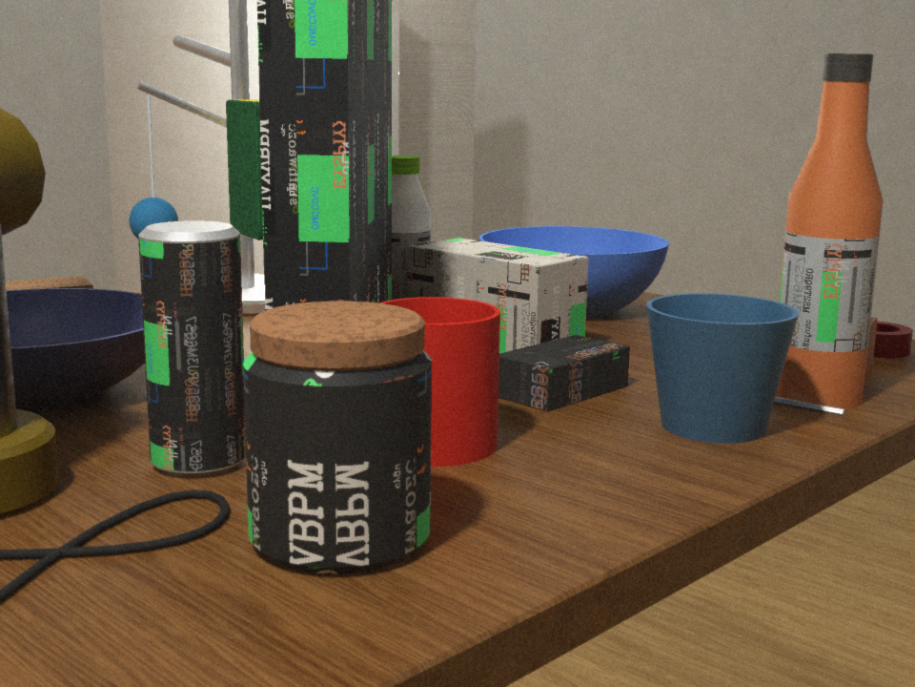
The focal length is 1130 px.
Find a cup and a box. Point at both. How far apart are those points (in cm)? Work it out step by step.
Cup: pixel (719, 363), depth ≈ 66.3 cm
Box: pixel (508, 282), depth ≈ 84.6 cm
Gap in the image plane ≈ 12.9 cm
Depth gap = 84.6 − 66.3 = 18.3 cm
Straight-line distance = √(gap in the image plane² + depth gap²) = √(12.9² + 18.3²) = 22.4 cm
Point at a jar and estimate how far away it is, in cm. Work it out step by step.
Position in the image: (337, 435)
Edge pixels: (337, 301), (337, 573)
Size in the image = 573 − 301 = 272 px
Actual size ≈ 12.6 cm
Depth = focal length × actual size / size in the image = 1130 × 12.6 / 272 = 52.3 cm
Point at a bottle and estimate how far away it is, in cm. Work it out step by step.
Position in the image: (833, 244)
Edge pixels: (815, 403), (850, 53)
Size in the image = √((850 − 815)² + (403 − 53)²) = 352 px
Actual size ≈ 22.7 cm
Depth = focal length × actual size / size in the image = 1130 × 22.7 / 352 = 72.9 cm
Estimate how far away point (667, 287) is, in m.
3.639
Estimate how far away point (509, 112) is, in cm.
348.1
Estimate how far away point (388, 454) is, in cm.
48.9
